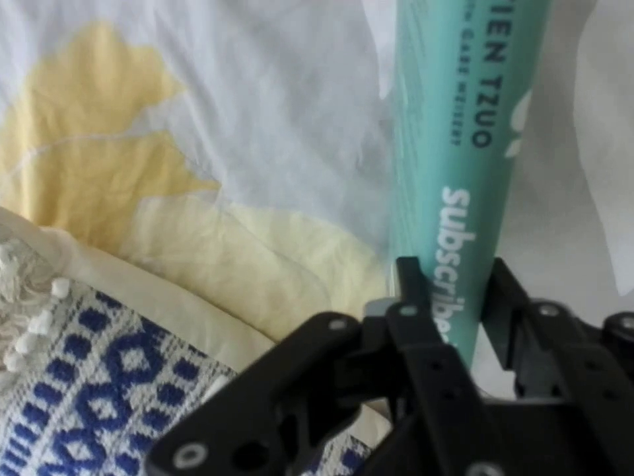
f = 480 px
- Tell me the distance between the camera and the book at pixel x=459, y=165. [cm]
- Approximately 12.3cm.
- Please report the distance between the lens and the spot at x=283, y=317. [cm]
- Close to 39.6cm.
- What's the depth of the spot at x=544, y=139 in this frame in cm?
- It's roughly 28.3cm from the lens.
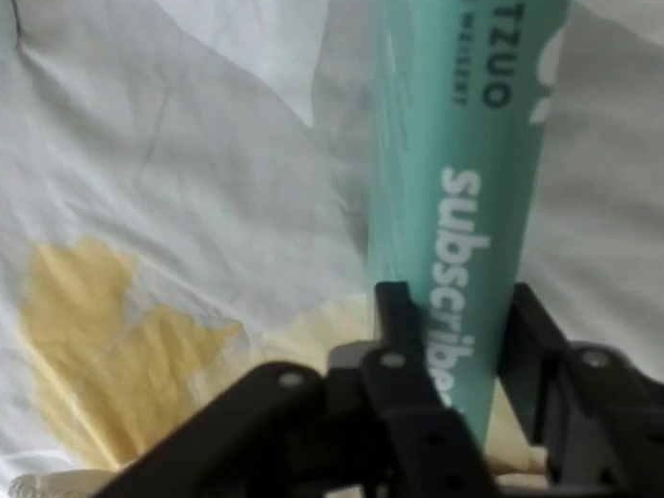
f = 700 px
- Tell me the distance between the camera and the spot at x=124, y=290. [cm]
- Approximately 40.8cm.
- Please report the distance between the lens and the spot at x=452, y=345. [cm]
- Close to 15.4cm.
- What's the depth of the spot at x=503, y=343 in this frame in cm?
- It's roughly 15.8cm from the lens.
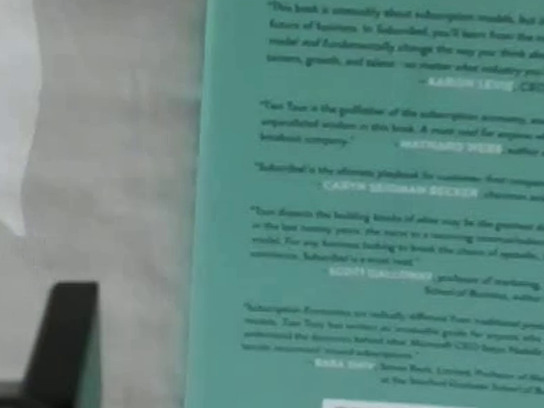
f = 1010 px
- Tell me the distance between the camera and the spot at x=389, y=222. [cm]
- Approximately 36.6cm.
- Please report the distance between the lens and the teal-green rectangular book at pixel x=441, y=170. [cm]
- Close to 35.9cm.
- What's the depth of the spot at x=475, y=201 in this frame in cm?
- It's roughly 36.4cm from the lens.
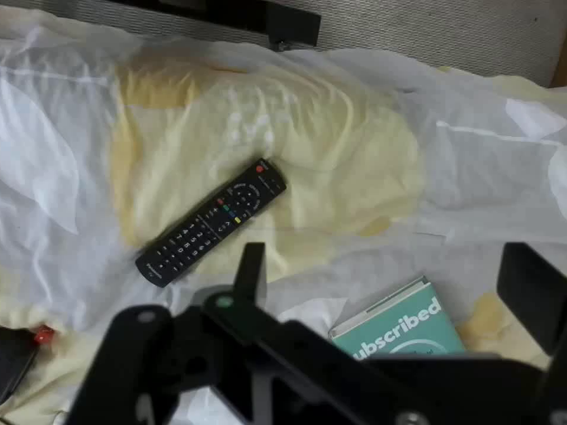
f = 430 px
- Tell me the distance between the camera and the book at pixel x=406, y=330. [cm]
- Approximately 61.6cm.
- Please report the distance between the lens and the spot at x=30, y=22. [cm]
- Close to 52.2cm.
- What's the depth of the spot at x=329, y=320 in this frame in cm?
- It's roughly 62.2cm from the lens.
